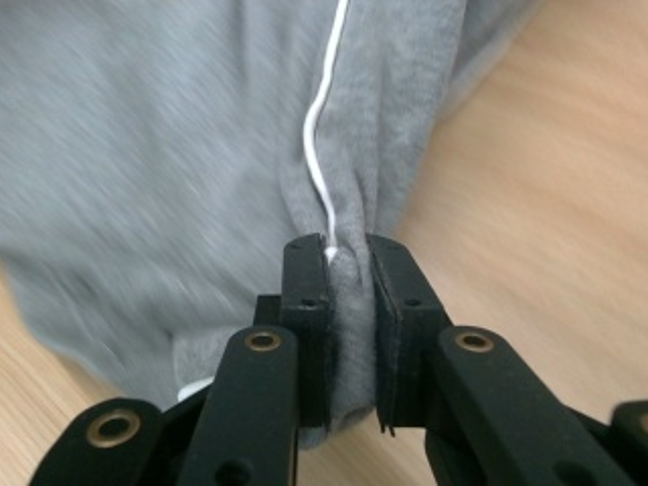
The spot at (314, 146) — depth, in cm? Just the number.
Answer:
12
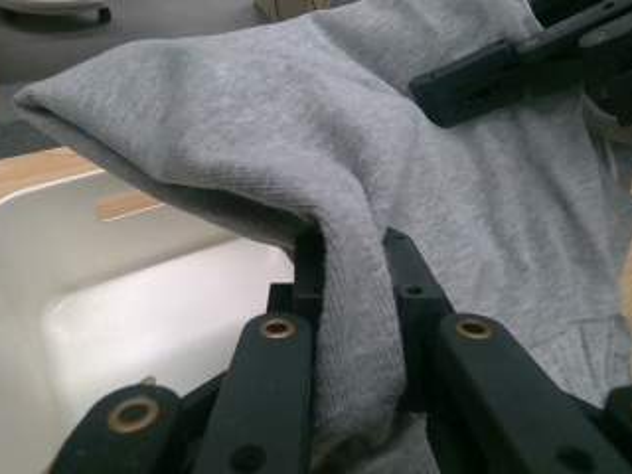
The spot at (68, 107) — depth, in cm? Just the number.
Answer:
11
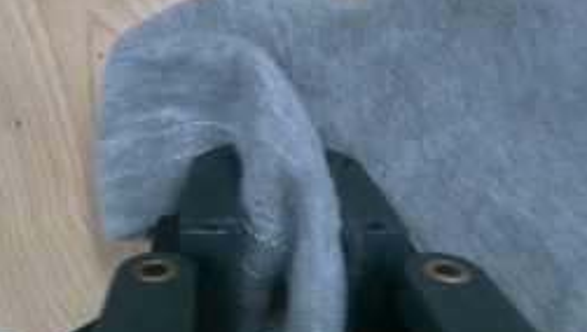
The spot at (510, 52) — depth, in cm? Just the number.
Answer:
13
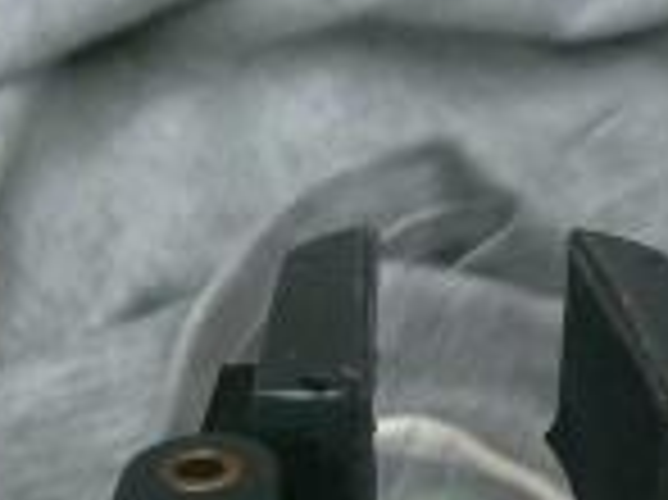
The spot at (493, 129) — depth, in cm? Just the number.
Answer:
18
